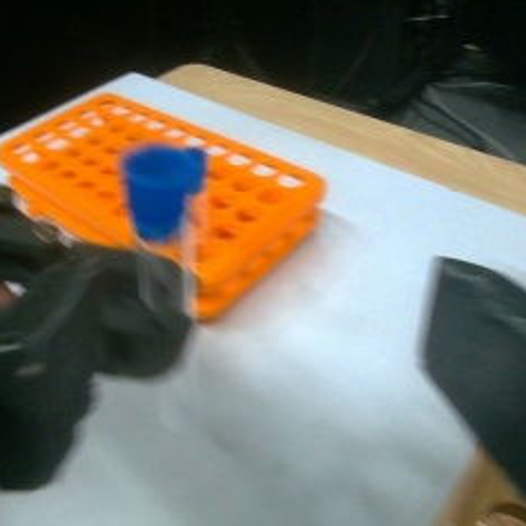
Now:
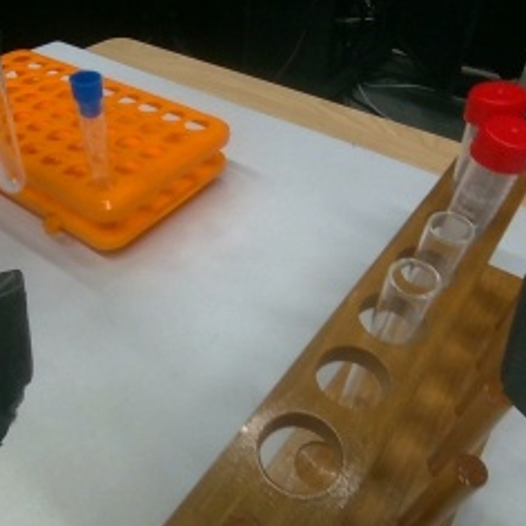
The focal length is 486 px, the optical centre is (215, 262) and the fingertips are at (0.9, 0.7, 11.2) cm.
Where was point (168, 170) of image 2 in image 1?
[267, 234]
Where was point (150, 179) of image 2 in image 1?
[250, 245]
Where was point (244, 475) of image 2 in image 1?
out of view
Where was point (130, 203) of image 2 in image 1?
[230, 274]
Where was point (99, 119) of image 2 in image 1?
[200, 195]
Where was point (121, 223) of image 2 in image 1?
[219, 292]
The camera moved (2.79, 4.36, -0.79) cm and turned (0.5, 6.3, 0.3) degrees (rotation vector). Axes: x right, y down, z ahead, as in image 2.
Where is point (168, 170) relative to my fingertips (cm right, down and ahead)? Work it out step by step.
Match in image 1: (267, 234)
Lens distortion: small
With the camera's turn undone = (267, 234) rotated by (-0.5, -6.3, -0.3) degrees = (213, 238)
Disparity in y = 238 - 170 = 68 px
Pixels from centre = 238 - 262 = -24 px
Depth = (focal length · move down - pixels from centre · move ahead) / disparity = (486 · 4.36 - (-24) · (-0.79)) / 68 = (2118.96 - 18.96) / 68 = 2100 / 68 = 30.9 cm
Right of the camera = (x - centre x) · depth / focal length = (168 - 215) · 30.9 / 486 = -3.0 cm
Down from the camera = (y - centre y) · depth / focal length = (170 - 262) · 30.9 / 486 = -5.8 cm
From the fingertips = (right, down, depth) - fingertips = (-3.0, -5.8, 30.9) - (0.9, 0.7, 11.2) = (-3.9, -6.5, 19.7) cm
Between the fingers? no
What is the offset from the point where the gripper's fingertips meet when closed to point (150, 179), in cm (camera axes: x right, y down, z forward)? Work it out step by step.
Match in image 1: (250, 245)
Lens distortion: small
With the camera's turn undone = (250, 245) rotated by (-0.5, -6.3, -0.3) degrees = (196, 249)
Disparity in y = 249 - 179 = 70 px
Pixels from centre = 249 - 262 = -13 px
Depth = (focal length · move down - pixels from centre · move ahead) / disparity = (486 · 4.36 - (-13) · (-0.79)) / 70 = (2118.96 - 10.27) / 70 = 2108.69 / 70 = 30.1 cm
Right of the camera = (x - centre x) · depth / focal length = (150 - 215) · 30.1 / 486 = -4.0 cm
Down from the camera = (y - centre y) · depth / focal length = (179 - 262) · 30.1 / 486 = -5.1 cm
From the fingertips = (right, down, depth) - fingertips = (-4.0, -5.1, 30.1) - (0.9, 0.7, 11.2) = (-4.9, -5.8, 18.9) cm
Between the fingers? no
